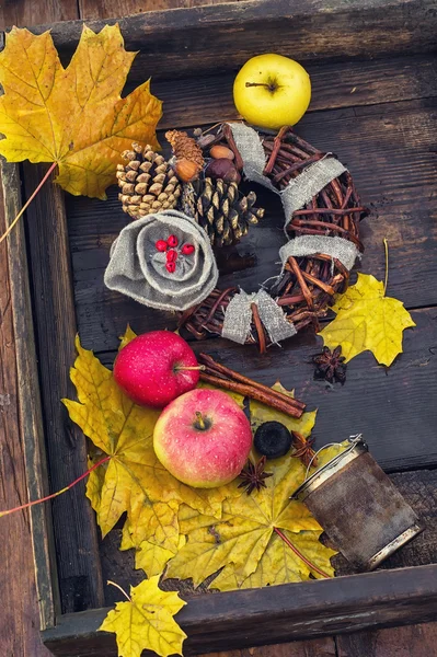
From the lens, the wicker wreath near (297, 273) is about 97 centimeters away.
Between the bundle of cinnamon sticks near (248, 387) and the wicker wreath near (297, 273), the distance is 10 centimeters.
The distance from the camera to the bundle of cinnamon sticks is 99 centimeters.
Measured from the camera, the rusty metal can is 94 centimeters away.
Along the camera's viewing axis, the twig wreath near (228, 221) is 96 centimeters out.
